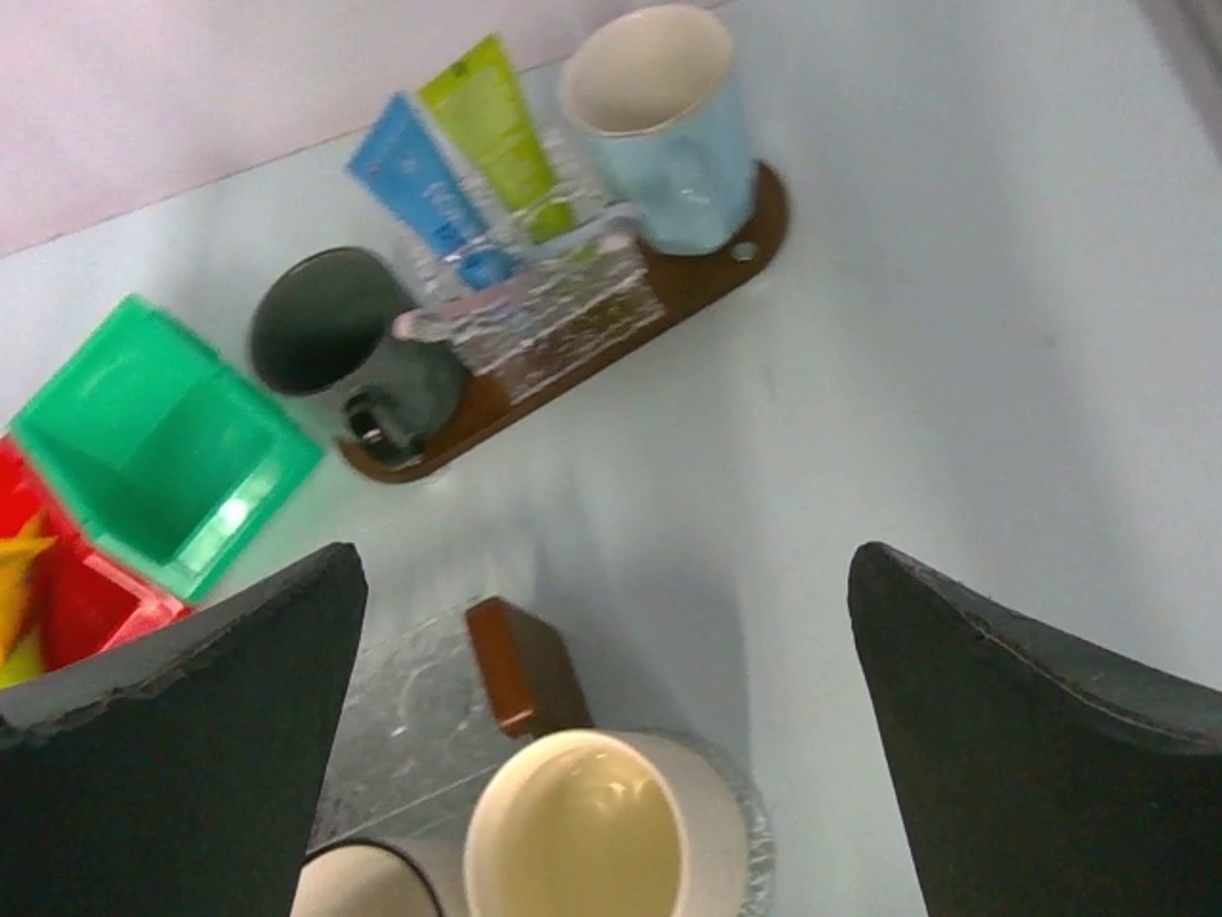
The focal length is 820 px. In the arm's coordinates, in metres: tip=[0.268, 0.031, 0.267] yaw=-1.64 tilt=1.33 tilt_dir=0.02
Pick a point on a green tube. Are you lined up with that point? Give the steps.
Green tube: at (472, 96)
Going straight down, the gripper lands at: (813, 723)
Error right in the image ≈ -0.103 m
Error up in the image ≈ 0.263 m
Image right, in the arm's axes = (cos(yaw), sin(yaw)) = (cos(-1.64), sin(-1.64)) = (-0.069, -0.998)
Image up, in the arm's axes = (-sin(yaw), cos(yaw)) = (0.998, -0.069)
Move = error right × image right + error up × image up = -0.103 × (-0.069, -0.998) + 0.263 × (0.998, -0.069) = (0.270, 0.085) m
Target = tip + move = (0.268, 0.031) + (0.270, 0.085) = (0.538, 0.116) m
Length of the move = √(0.270² + 0.085²) = 0.283 m
Lined up (within 0.02 m)? 0.283 ≥ 0.02, so no
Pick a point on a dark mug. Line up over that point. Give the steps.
Dark mug: at (394, 402)
Going straight down, the gripper lands at: (813, 723)
Error right in the image ≈ -0.185 m
Error up in the image ≈ 0.159 m
Image right, in the arm's axes = (cos(yaw), sin(yaw)) = (cos(-1.64), sin(-1.64)) = (-0.069, -0.998)
Image up, in the arm's axes = (-sin(yaw), cos(yaw)) = (0.998, -0.069)
Move = error right × image right + error up × image up = -0.185 × (-0.069, -0.998) + 0.159 × (0.998, -0.069) = (0.171, 0.174) m
Target = tip + move = (0.268, 0.031) + (0.171, 0.174) = (0.439, 0.205) m
Length of the move = √(0.171² + 0.174²) = 0.244 m
Already lined up (within 0.02 m)? 0.244 ≥ 0.02, so no
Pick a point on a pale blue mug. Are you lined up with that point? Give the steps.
Pale blue mug: at (648, 85)
Going straight down, the gripper lands at: (813, 723)
Error right in the image ≈ -0.035 m
Error up in the image ≈ 0.295 m
Image right, in the arm's axes = (cos(yaw), sin(yaw)) = (cos(-1.64), sin(-1.64)) = (-0.069, -0.998)
Image up, in the arm's axes = (-sin(yaw), cos(yaw)) = (0.998, -0.069)
Move = error right × image right + error up × image up = -0.035 × (-0.069, -0.998) + 0.295 × (0.998, -0.069) = (0.297, 0.015) m
Target = tip + move = (0.268, 0.031) + (0.297, 0.015) = (0.565, 0.046) m
Length of the move = √(0.297² + 0.015²) = 0.297 m
Lined up (within 0.02 m)? 0.297 ≥ 0.02, so no
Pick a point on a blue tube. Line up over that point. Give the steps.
Blue tube: at (400, 167)
Going straight down, the gripper lands at: (813, 723)
Error right in the image ≈ -0.141 m
Error up in the image ≈ 0.236 m
Image right, in the arm's axes = (cos(yaw), sin(yaw)) = (cos(-1.64), sin(-1.64)) = (-0.069, -0.998)
Image up, in the arm's axes = (-sin(yaw), cos(yaw)) = (0.998, -0.069)
Move = error right × image right + error up × image up = -0.141 × (-0.069, -0.998) + 0.236 × (0.998, -0.069) = (0.245, 0.124) m
Target = tip + move = (0.268, 0.031) + (0.245, 0.124) = (0.513, 0.155) m
Length of the move = √(0.245² + 0.124²) = 0.275 m
Already lined up (within 0.02 m)? 0.275 ≥ 0.02, so no
